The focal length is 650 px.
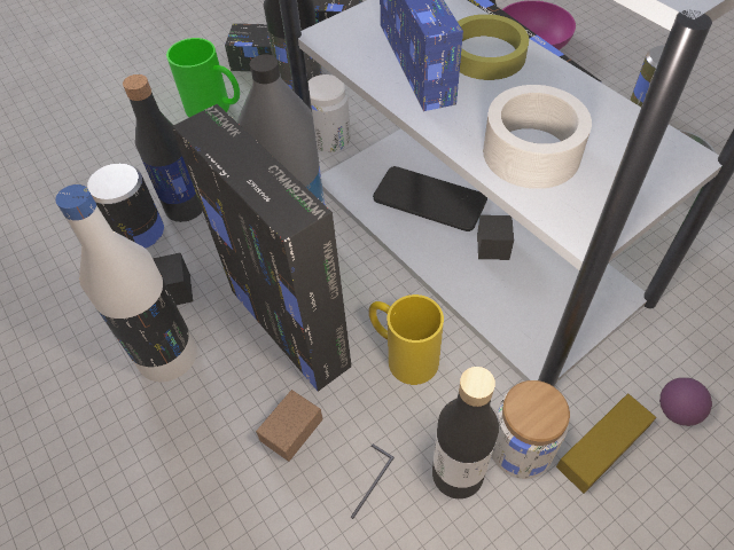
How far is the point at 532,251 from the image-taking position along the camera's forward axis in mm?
913

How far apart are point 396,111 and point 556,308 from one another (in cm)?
34.3

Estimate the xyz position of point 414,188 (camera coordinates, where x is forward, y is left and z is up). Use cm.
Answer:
(98.1, -7.2, 13.1)

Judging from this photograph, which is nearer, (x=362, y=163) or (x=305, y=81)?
(x=305, y=81)

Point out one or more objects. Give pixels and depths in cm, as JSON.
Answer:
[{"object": "block", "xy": [606, 442], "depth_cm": 72.8}, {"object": "hex key", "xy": [376, 480], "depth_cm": 74.2}, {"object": "bottle", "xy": [129, 291], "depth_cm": 68.2}]

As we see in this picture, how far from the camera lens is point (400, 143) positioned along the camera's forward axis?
1.051 meters

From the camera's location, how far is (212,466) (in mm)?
764

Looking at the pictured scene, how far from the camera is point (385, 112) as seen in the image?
2.393 ft

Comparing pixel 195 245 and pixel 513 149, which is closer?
pixel 513 149

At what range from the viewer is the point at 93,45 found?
125.8 centimetres

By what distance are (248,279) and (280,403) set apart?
0.152m

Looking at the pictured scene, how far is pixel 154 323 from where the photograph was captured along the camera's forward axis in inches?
29.05

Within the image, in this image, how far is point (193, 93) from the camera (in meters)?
1.071

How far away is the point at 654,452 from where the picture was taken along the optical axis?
29.49 inches

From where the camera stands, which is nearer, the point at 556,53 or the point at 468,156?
the point at 468,156

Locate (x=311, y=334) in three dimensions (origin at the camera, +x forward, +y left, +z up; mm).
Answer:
(709, 60, -64)

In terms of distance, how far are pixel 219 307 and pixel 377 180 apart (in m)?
0.309

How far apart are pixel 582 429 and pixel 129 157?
0.804 m
